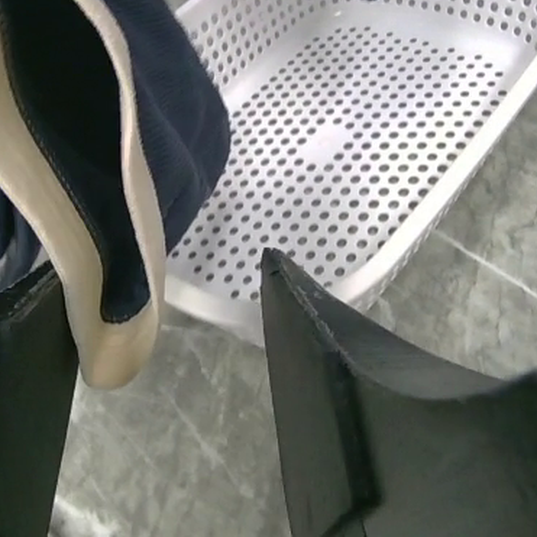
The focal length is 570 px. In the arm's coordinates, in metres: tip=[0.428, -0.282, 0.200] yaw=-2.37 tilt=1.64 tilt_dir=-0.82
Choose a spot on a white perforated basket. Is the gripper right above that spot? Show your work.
White perforated basket: pixel (368, 109)
Where the gripper would land: (288, 476)
Gap right in the image: about 0.084 m
Gap up in the image: about 0.246 m
Image right, in the arm's axes = (cos(yaw), sin(yaw)) = (cos(-2.37), sin(-2.37)) = (-0.717, -0.697)
Image up, in the arm's axes = (-sin(yaw), cos(yaw)) = (0.697, -0.717)
Move = gap right * image right + gap up * image up = 0.084 * (-0.717, -0.697) + 0.246 * (0.697, -0.717) = (0.111, -0.235) m
New position = tip + move = (0.428, -0.282) + (0.111, -0.235) = (0.539, -0.517) m
Distance to move = sqrt(0.111^2 + (-0.235)^2) = 0.260 m
Lined up (within 0.02 m)? 0.260 >= 0.02, so no
